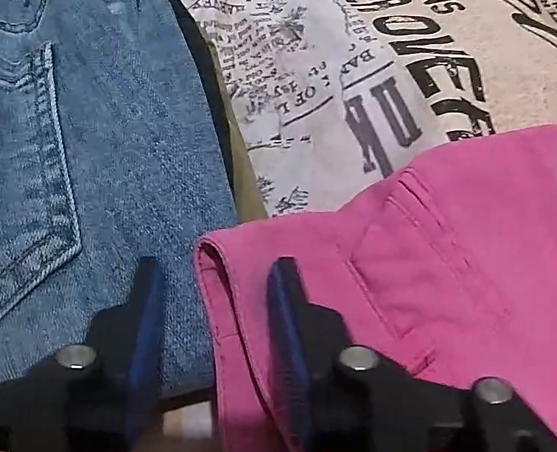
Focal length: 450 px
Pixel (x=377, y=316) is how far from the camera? about 119 mm
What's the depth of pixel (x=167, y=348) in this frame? about 123 mm
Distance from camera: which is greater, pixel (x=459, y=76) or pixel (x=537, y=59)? pixel (x=537, y=59)
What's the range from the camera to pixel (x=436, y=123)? about 187 mm
